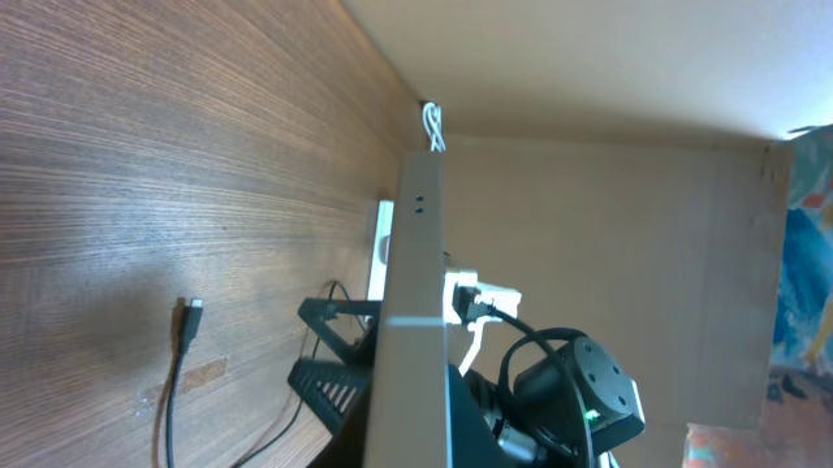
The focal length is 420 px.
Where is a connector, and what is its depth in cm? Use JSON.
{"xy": [191, 313], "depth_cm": 30.7}
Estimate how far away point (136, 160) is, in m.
0.252
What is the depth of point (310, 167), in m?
0.453
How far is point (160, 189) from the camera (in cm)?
27.2
